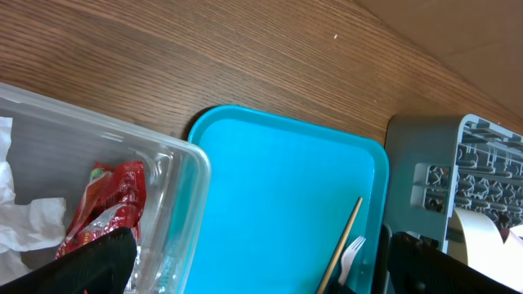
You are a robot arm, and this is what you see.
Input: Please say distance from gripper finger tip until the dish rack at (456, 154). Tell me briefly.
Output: 340mm away.
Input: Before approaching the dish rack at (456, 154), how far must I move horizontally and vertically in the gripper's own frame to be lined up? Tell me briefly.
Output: Move the gripper 244mm to the right and 81mm down.
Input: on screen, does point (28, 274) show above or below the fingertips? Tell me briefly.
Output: In the image, point (28, 274) is below the fingertips.
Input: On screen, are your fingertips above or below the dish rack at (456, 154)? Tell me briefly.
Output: The fingertips appear below the dish rack at (456, 154) in the picture.
